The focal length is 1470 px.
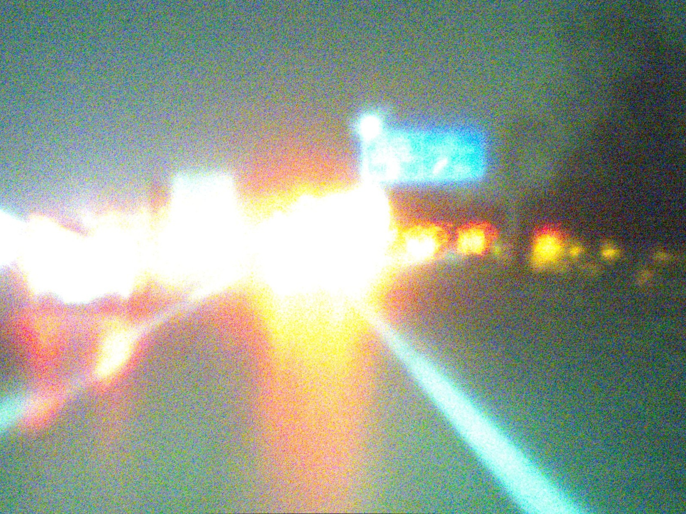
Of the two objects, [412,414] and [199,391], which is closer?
[412,414]

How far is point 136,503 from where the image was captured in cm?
827

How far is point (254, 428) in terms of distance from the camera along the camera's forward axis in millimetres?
11560

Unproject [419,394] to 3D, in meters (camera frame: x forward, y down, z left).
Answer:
(14.12, 1.31, -0.73)

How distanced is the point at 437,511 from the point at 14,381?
740cm

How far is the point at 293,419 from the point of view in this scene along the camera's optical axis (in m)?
11.8

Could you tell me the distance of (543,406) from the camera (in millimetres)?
13255

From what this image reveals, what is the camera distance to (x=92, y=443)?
33.8 feet

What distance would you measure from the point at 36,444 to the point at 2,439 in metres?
0.47

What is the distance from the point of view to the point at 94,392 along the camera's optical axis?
1346 centimetres

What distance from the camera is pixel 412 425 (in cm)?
1175

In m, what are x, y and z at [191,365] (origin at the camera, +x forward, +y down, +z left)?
(16.76, 1.23, 1.74)

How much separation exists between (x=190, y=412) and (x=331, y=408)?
1.27 meters

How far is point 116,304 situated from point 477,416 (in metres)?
15.3

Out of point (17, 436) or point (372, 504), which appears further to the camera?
point (17, 436)

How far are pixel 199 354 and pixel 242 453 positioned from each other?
806 centimetres

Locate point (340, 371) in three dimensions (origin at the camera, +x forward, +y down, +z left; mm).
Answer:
(15988, 1234, 30)

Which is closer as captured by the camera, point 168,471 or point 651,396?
point 168,471

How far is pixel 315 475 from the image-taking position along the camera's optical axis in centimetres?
923

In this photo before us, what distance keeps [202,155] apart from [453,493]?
50.1 m

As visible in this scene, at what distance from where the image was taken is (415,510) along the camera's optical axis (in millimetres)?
8296

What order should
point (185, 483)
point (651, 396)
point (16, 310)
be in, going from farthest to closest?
point (16, 310), point (651, 396), point (185, 483)

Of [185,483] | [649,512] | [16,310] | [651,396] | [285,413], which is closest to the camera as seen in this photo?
[649,512]
